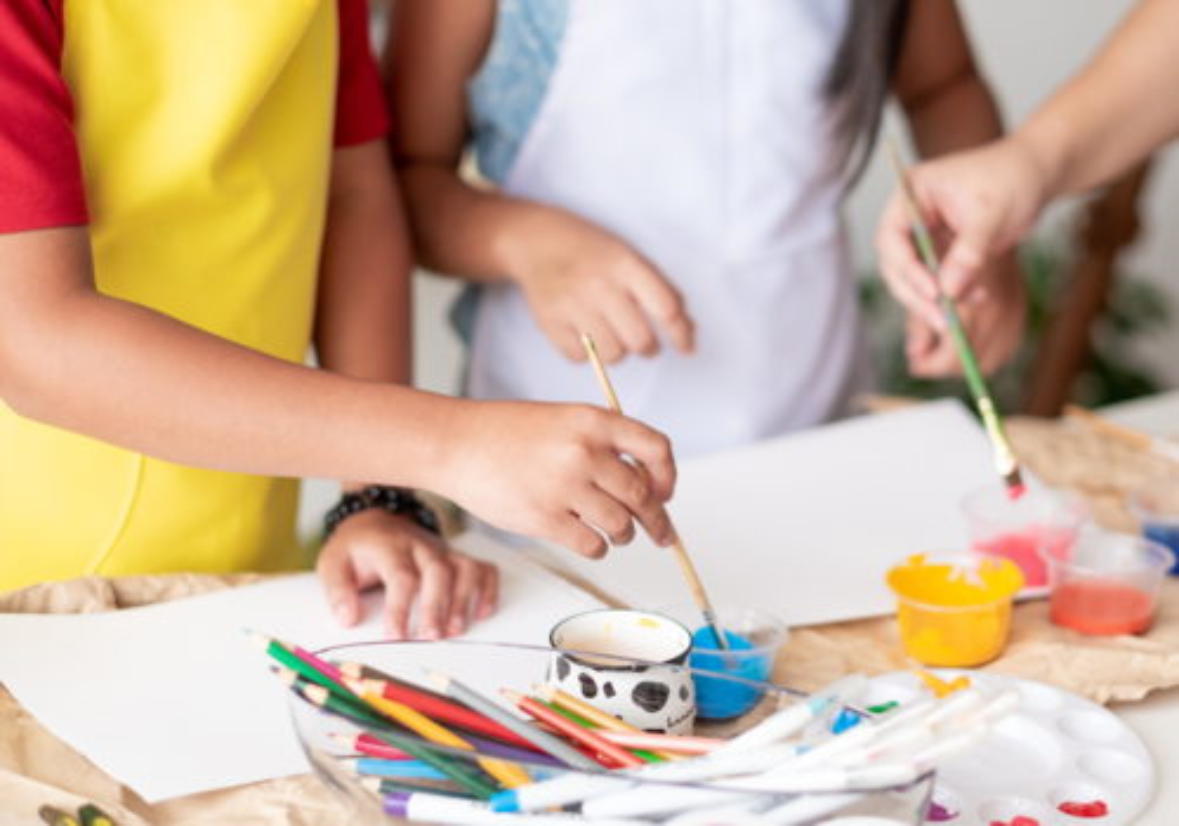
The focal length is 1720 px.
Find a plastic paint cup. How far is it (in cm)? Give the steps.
Pixel: (953, 607)
Opposite edges: (897, 614), (1022, 586)
Span in pixels = √((1022 − 897)² + (614 − 586)²) = 128 px
Actual span ≈ 6.5 cm
Distance = focal length × actual span / span in pixels = 1720 × 6.5 / 128 = 87.3 cm
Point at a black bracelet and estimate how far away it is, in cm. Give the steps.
Pixel: (383, 501)
Opposite edges: (328, 510), (430, 508)
Span in pixels = √((430 − 328)² + (510 − 508)²) = 102 px
Actual span ≈ 5.7 cm
Distance = focal length × actual span / span in pixels = 1720 × 5.7 / 102 = 96.1 cm
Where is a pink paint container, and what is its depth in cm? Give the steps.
Pixel: (1024, 529)
Opposite edges: (963, 513), (1076, 536)
Span in pixels = √((1076 − 963)² + (536 − 513)²) = 115 px
Actual span ≈ 6.5 cm
Distance = focal length × actual span / span in pixels = 1720 × 6.5 / 115 = 97.2 cm
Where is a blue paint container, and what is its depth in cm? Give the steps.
Pixel: (734, 661)
Opposite edges: (729, 605), (729, 718)
Span in pixels = 718 − 605 = 113 px
Actual span ≈ 5.4 cm
Distance = focal length × actual span / span in pixels = 1720 × 5.4 / 113 = 82.2 cm
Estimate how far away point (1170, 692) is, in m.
0.835
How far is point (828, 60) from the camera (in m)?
1.139
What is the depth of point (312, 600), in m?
0.913
